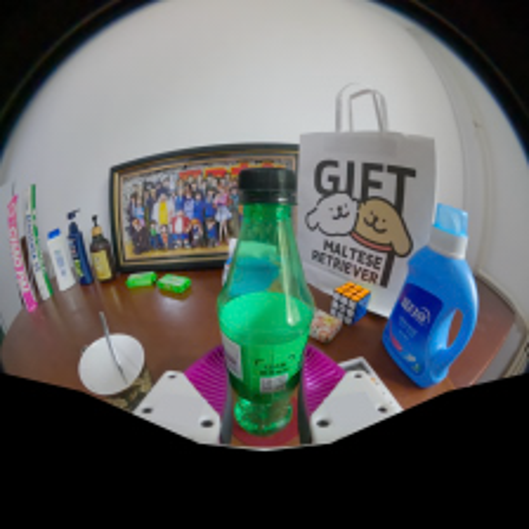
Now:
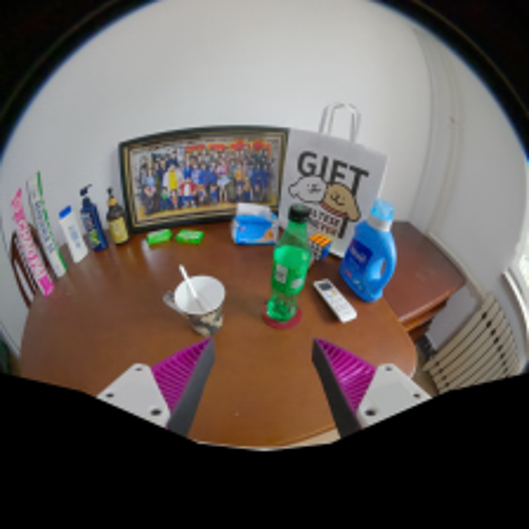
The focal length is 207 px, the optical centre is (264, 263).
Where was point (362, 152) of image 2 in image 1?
[399, 142]
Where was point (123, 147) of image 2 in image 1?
[114, 172]
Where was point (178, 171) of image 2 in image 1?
[169, 201]
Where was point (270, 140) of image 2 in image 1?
[280, 161]
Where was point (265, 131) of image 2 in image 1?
[273, 149]
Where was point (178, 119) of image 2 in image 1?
[173, 141]
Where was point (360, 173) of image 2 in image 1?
[403, 174]
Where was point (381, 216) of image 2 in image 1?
[452, 230]
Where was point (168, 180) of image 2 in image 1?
[158, 213]
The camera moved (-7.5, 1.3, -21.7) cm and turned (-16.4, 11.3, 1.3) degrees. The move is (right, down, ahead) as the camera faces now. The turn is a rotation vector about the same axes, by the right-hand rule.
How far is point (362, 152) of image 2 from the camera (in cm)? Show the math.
In image 1: (399, 142)
Lens distortion: too large to triangulate
Estimated depth ≈ 42.9 cm
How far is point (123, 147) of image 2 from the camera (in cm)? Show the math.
In image 1: (114, 172)
Lens distortion: too large to triangulate
Estimated depth ≈ 48.8 cm
